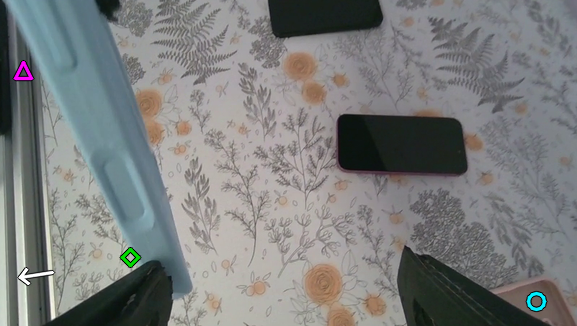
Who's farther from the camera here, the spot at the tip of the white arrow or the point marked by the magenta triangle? the point marked by the magenta triangle
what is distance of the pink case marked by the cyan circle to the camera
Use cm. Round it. 31 cm
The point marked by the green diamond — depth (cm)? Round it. 32 cm
